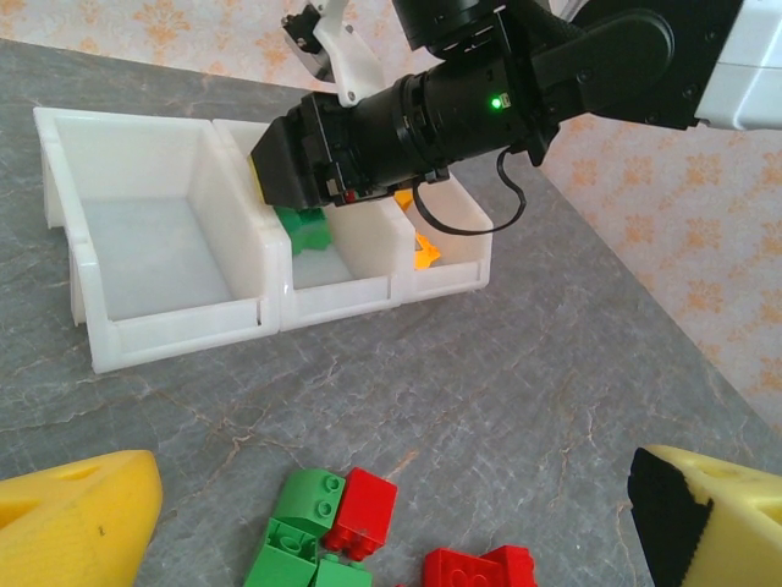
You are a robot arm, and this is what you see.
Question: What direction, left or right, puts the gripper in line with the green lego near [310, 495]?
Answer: left

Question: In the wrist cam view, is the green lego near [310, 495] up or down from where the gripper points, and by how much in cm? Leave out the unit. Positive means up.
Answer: -16.1

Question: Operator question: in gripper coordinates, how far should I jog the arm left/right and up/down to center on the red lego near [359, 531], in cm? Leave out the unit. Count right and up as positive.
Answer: [-1.8, -17.5]

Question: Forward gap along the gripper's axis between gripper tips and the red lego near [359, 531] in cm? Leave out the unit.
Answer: 12.3

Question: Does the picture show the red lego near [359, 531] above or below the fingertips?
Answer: below

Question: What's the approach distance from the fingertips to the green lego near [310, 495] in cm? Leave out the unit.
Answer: 13.5

